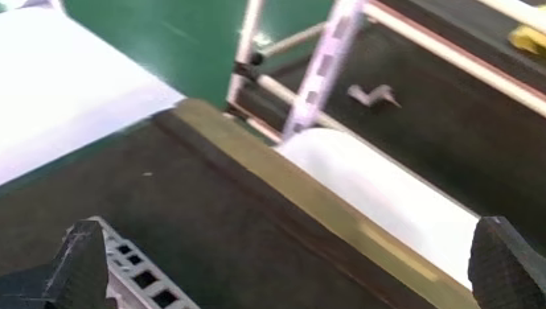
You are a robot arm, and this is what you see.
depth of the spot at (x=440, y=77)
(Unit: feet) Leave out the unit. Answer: 5.2
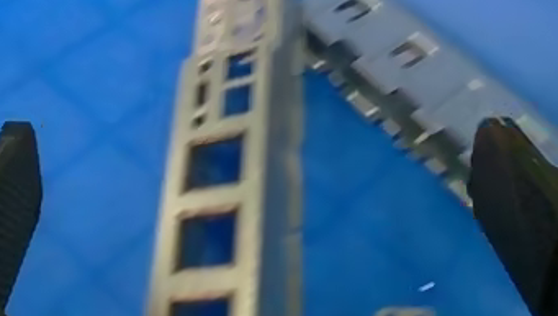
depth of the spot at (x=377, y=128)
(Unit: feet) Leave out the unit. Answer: 0.7
